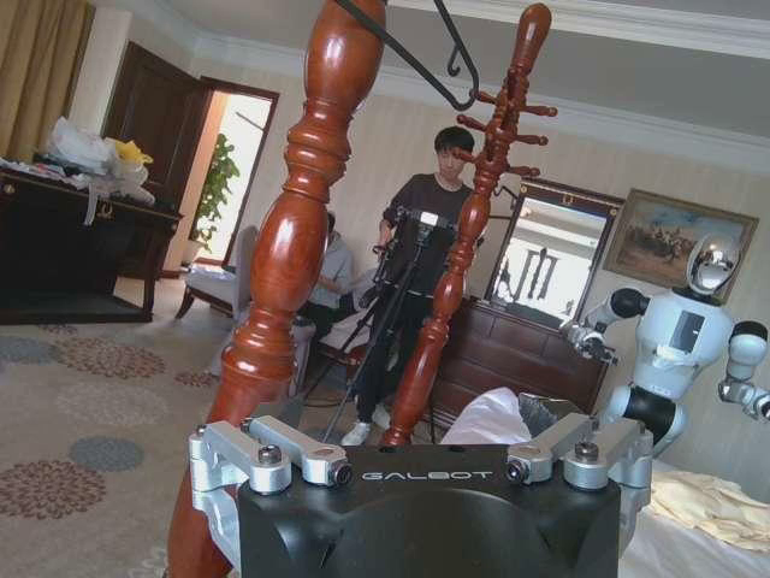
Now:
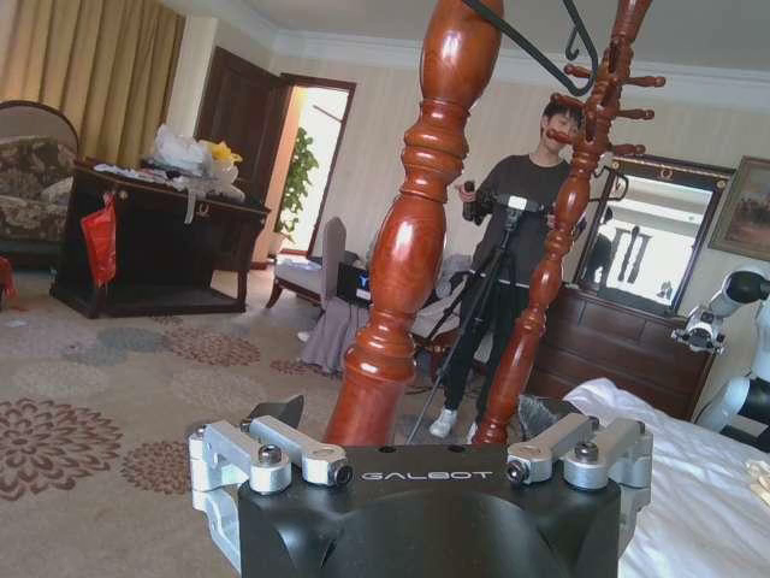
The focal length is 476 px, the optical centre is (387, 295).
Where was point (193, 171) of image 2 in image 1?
[95, 169]
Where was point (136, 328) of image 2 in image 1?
[20, 336]
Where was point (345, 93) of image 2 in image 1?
[268, 102]
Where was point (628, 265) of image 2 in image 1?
[537, 284]
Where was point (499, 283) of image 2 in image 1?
[411, 294]
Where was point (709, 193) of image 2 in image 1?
[603, 219]
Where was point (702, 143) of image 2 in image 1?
[597, 174]
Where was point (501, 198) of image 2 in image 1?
[414, 213]
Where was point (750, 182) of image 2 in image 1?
[636, 211]
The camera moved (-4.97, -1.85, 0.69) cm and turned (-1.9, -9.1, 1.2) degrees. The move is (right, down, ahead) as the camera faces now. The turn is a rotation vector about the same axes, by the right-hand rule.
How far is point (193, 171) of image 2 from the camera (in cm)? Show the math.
Match in image 1: (95, 169)
Lens distortion: small
With the camera's turn undone = (95, 169) rotated by (1.9, 9.1, -1.2) degrees = (186, 168)
Parallax in x = 186 - 193 = -7 px, too small to triangulate
Depth by eye: about 293.6 cm
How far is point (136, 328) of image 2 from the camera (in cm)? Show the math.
Match in image 1: (20, 336)
Lens distortion: small
With the camera's turn undone = (20, 336) rotated by (1.9, 9.1, -1.2) degrees = (130, 323)
Parallax in x = 130 - 136 = -6 px, too small to triangulate
Depth by eye: about 268.6 cm
